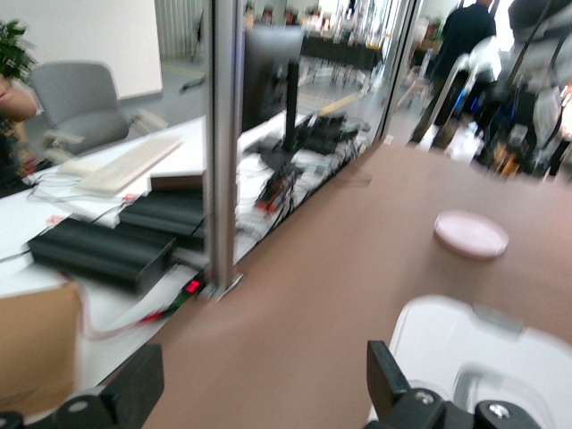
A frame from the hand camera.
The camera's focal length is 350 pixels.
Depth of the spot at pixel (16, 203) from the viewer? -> 0.868 meters.
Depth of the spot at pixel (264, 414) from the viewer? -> 0.487 meters.
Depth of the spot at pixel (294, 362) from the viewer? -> 0.561 meters.
